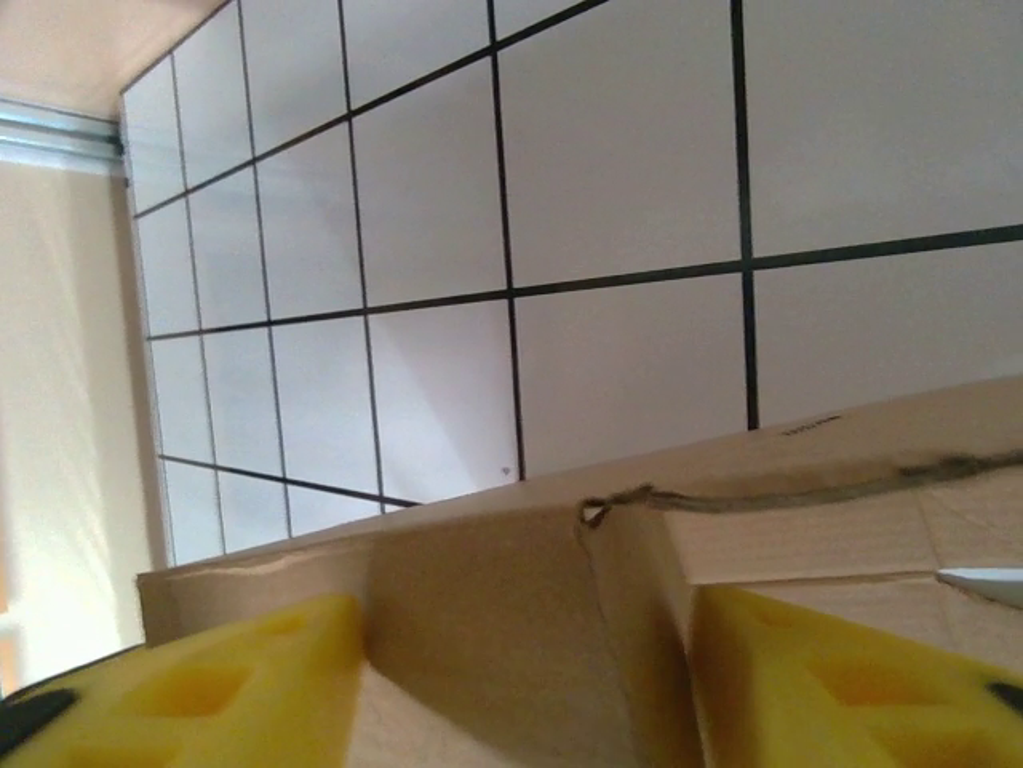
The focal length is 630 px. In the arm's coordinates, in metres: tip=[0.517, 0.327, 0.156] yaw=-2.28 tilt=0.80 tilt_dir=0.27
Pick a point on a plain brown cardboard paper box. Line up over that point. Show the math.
Plain brown cardboard paper box: at (523, 647)
Spot straight below the gripper: (525, 624)
Offset right in the picture ≈ 0.011 m
Offset up in the picture ≈ 0.004 m
Picture right, in the arm's axes = (cos(yaw), sin(yaw)) = (cos(-2.28), sin(-2.28)) = (-0.651, -0.759)
Picture up, in the arm's axes = (-sin(yaw), cos(yaw)) = (0.759, -0.651)
Move = offset right × picture right + offset up × picture up = 0.011 × (-0.651, -0.759) + 0.004 × (0.759, -0.651) = (-0.004, -0.011) m
Target = tip + move = (0.517, 0.327) + (-0.004, -0.011) = (0.513, 0.316) m
Distance to move = √((-0.004)² + (-0.011)²) = 0.012 m
Lined up already (within 0.02 m)? 0.012 < 0.02, so yes
